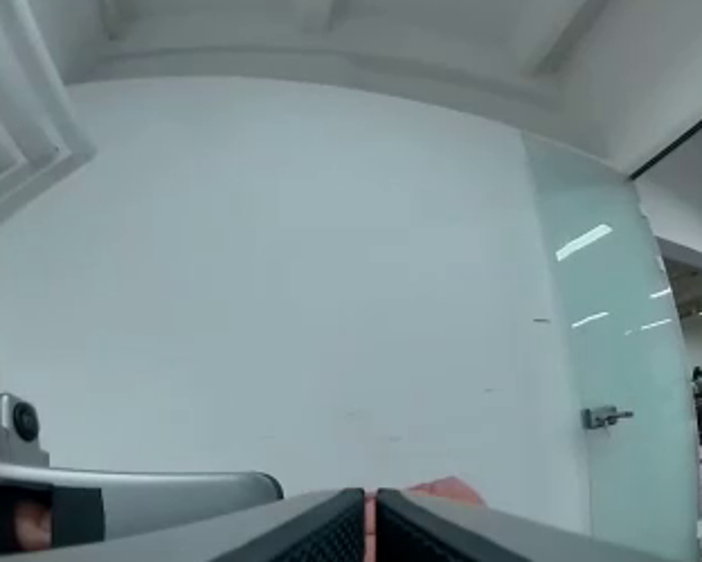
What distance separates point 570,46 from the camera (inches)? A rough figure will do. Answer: 78
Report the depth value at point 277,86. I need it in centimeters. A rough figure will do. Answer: 145
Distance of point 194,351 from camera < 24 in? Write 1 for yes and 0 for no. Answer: 0
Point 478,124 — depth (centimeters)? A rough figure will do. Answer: 158
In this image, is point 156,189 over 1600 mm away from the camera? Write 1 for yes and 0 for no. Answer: 0
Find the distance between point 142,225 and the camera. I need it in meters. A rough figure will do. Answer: 1.08
